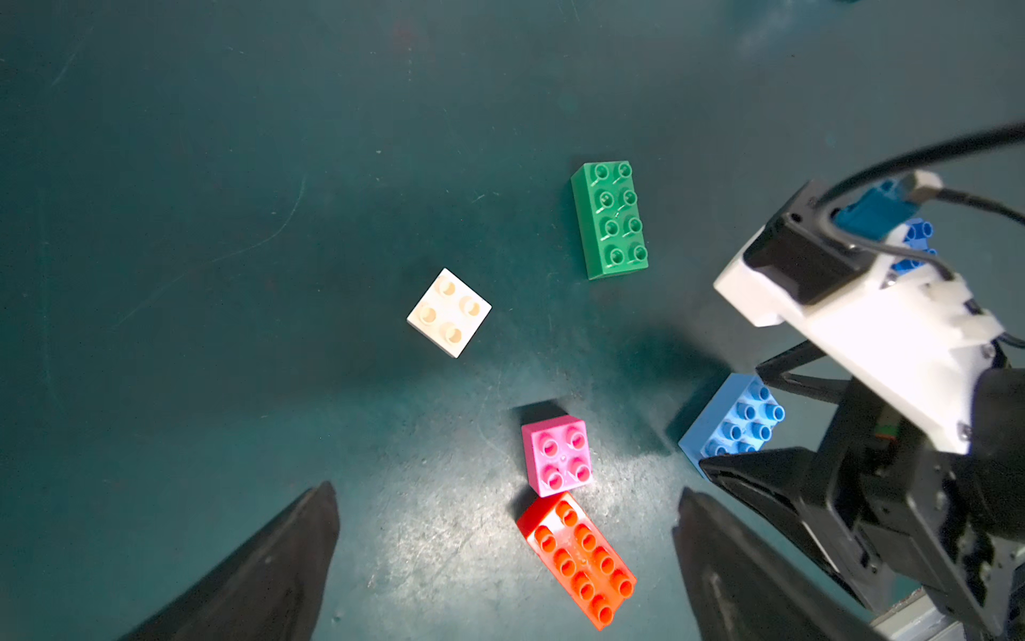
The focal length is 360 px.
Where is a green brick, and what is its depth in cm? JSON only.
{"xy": [610, 218], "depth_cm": 21.1}
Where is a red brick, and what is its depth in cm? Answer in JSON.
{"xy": [577, 561], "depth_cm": 18.8}
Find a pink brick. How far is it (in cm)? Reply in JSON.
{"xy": [557, 454], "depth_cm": 18.9}
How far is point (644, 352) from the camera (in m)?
0.230
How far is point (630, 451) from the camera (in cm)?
22.1
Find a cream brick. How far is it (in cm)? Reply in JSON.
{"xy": [448, 312], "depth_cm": 18.5}
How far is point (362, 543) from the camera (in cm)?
17.9
